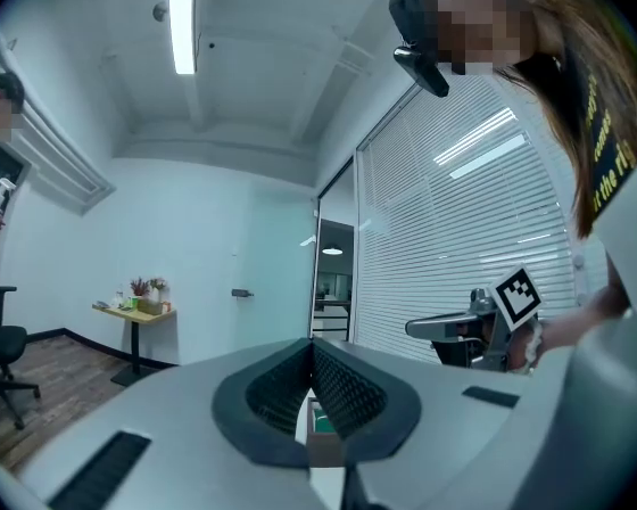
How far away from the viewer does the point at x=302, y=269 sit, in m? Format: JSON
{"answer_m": 2.117}
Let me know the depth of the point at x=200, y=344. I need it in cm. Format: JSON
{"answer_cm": 155.7}
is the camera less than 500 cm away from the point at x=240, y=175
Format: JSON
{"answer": true}
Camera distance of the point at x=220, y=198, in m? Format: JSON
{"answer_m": 1.911}
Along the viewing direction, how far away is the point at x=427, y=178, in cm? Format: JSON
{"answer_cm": 79.6}
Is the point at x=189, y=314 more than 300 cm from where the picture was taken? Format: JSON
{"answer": false}
